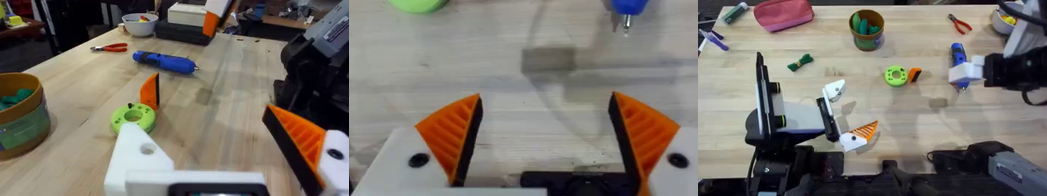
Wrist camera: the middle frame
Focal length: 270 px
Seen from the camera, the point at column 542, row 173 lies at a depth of 405 millimeters.
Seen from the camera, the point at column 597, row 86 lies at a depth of 349 millimeters.
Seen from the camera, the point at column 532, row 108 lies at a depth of 377 millimeters.
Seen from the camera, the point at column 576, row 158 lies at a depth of 392 millimeters.
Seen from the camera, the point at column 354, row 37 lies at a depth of 388 millimeters.
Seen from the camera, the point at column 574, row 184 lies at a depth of 384 millimeters.
